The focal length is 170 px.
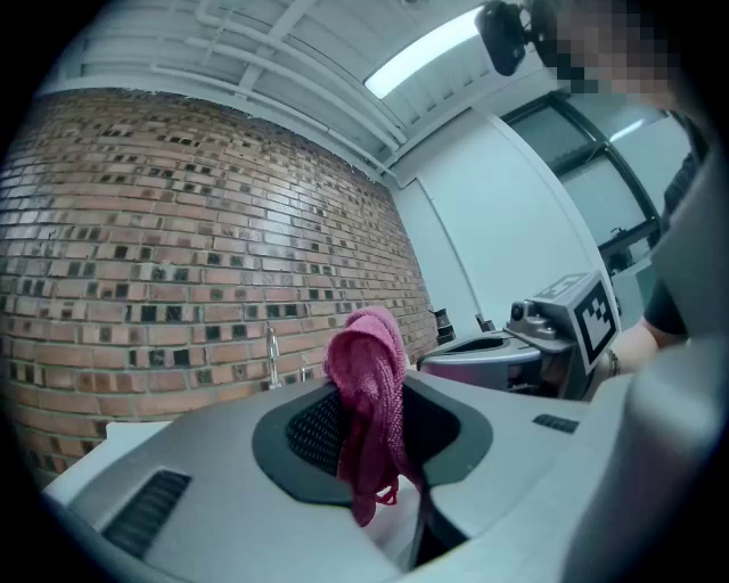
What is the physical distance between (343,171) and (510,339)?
1571mm

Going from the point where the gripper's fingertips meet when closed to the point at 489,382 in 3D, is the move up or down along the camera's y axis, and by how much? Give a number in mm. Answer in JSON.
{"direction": "down", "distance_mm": 20}

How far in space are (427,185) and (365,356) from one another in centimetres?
193.9

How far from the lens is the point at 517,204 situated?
102.1 centimetres

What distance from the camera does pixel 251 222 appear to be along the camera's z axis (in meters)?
0.589

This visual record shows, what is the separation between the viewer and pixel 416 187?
165.8cm

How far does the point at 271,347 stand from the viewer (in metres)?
0.344

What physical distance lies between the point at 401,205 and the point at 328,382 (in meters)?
1.990

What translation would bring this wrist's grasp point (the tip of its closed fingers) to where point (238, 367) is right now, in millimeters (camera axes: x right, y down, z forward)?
(-388, 182, 306)

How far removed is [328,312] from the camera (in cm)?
72.7

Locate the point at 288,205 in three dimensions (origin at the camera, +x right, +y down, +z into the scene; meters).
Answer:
(-0.382, -0.408, 0.756)

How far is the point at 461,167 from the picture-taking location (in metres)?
1.307

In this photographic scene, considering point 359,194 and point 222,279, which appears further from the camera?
point 359,194

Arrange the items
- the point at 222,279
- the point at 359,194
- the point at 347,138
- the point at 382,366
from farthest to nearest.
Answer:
the point at 347,138, the point at 359,194, the point at 222,279, the point at 382,366

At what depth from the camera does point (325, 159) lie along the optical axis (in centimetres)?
113.7

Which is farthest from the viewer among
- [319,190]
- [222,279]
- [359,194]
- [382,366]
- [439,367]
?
[359,194]

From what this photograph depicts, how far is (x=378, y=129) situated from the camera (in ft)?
4.175

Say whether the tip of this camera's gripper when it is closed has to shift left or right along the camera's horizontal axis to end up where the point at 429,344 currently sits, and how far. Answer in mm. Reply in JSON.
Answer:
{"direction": "right", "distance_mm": 492}

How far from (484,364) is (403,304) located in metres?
1.087

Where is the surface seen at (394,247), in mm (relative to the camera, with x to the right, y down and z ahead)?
(235, -340, 1401)

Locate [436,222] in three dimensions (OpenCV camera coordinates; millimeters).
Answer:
(671, -629, 1516)

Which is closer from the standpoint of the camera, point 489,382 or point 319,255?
point 489,382

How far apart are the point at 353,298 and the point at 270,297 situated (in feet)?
1.333

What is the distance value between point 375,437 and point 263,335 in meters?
0.555

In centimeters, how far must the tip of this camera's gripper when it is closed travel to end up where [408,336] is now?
105.4

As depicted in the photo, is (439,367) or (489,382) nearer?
(489,382)

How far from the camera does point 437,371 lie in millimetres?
134
